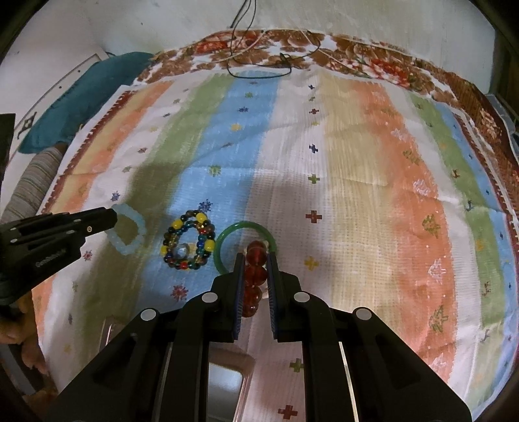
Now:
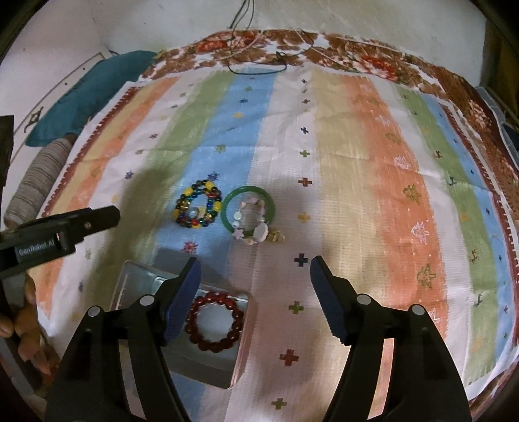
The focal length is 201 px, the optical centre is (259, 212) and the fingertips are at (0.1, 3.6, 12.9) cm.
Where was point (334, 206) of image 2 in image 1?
[347, 250]
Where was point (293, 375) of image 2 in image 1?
out of view
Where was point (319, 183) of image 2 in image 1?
[330, 219]
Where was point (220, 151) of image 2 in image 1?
[214, 173]
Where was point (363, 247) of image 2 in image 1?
[376, 295]
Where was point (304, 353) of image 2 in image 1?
[304, 408]
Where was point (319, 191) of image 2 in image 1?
[330, 229]
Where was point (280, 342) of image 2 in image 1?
[279, 398]
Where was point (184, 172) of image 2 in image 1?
[172, 198]
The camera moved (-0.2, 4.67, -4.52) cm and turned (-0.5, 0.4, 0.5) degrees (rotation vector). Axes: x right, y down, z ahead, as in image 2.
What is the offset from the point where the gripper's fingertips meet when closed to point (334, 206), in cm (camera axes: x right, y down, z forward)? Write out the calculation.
In image 1: (347, 250)
Lens distortion: small
With the camera's turn undone = (347, 250) rotated by (0.5, -0.4, -0.5) degrees = (346, 247)
Shift in y = 247 - 206 = 41 px
Pixels from centre = 247 - 212 = 35 px
Depth = (focal length · move down - pixels from centre · move ahead) / shift = (201 · 4.67 - 35 · (-4.52)) / 41 = (938.67 - (-158.2)) / 41 = 1096.87 / 41 = 26.8 cm
Right of the camera ≈ 10.6 cm
Down from the camera ≈ -0.8 cm
Offset = (right, down, depth) - fingertips = (10.6, -0.8, 26.8) - (0.1, 3.6, 12.9) = (10.5, -4.4, 13.9) cm
If I closed now, would that point be between the fingertips? no
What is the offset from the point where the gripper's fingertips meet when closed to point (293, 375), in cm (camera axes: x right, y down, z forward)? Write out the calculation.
In image 1: out of view, so can't triangulate
Depth ≈ 15.7 cm
Right of the camera ≈ 3.7 cm
Down from the camera ≈ 17.2 cm
Offset = (right, down, depth) - fingertips = (3.7, 17.2, 15.7) - (0.1, 3.6, 12.9) = (3.6, 13.6, 2.8) cm
If I closed now, would that point be between the fingertips? no
